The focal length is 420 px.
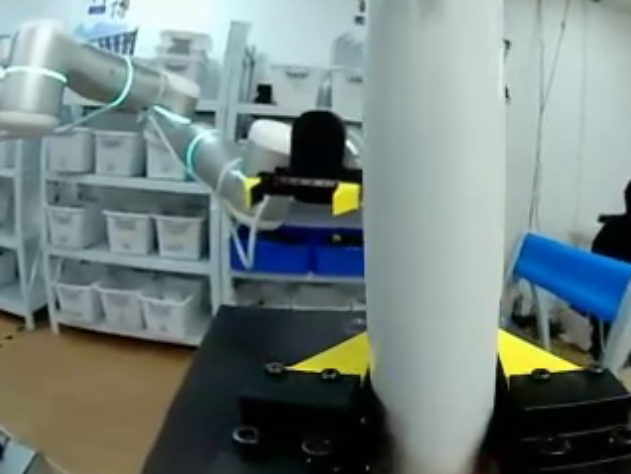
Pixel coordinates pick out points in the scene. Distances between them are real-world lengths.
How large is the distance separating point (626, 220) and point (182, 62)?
7.738 ft

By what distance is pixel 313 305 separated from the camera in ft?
7.987

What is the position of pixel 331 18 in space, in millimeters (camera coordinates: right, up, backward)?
(40, 1391, -2469)

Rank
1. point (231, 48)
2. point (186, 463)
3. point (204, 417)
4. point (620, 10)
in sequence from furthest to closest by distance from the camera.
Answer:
1. point (620, 10)
2. point (231, 48)
3. point (204, 417)
4. point (186, 463)

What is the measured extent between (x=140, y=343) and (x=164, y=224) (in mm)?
750

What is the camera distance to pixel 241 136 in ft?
7.852

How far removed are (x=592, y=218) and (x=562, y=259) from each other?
2855 millimetres

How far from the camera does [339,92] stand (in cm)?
210.0

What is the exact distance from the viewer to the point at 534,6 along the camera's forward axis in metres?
2.431

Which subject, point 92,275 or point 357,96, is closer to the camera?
point 357,96

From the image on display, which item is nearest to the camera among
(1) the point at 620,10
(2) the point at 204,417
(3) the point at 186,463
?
(3) the point at 186,463

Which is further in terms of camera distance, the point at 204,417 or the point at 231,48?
the point at 231,48

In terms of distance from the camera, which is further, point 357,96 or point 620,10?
point 620,10

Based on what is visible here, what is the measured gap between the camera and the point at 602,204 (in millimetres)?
2693

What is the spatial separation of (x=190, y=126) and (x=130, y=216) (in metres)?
1.512

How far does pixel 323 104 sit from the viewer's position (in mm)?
2200

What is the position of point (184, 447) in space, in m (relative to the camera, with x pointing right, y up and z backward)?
(-0.188, -0.270, -0.483)

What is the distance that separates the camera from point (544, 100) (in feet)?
8.382

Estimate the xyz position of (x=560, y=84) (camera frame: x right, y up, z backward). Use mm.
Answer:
(1754, 1111, -2540)

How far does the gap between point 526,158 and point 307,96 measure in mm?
1603

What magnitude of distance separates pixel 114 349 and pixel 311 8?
7.923 feet

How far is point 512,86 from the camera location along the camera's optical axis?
8.326 ft

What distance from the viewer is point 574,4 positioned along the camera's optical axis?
7.944 ft
